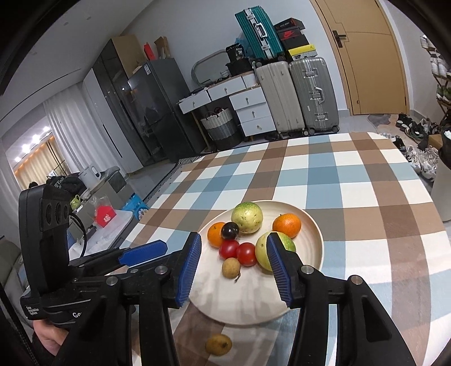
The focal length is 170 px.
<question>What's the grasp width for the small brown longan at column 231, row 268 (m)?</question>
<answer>0.025 m</answer>
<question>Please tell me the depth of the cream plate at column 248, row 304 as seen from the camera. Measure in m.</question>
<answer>0.181 m</answer>
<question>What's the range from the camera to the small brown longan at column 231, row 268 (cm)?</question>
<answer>20.9 cm</answer>
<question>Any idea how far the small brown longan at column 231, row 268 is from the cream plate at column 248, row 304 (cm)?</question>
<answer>5.3 cm</answer>
